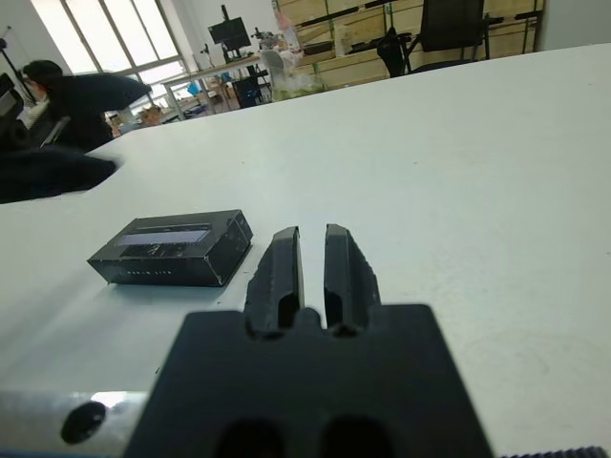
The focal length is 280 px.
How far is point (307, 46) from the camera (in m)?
2.561
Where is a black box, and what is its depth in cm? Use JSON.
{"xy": [198, 248], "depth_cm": 18.5}
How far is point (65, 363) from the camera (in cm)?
16.6
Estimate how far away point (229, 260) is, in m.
0.197
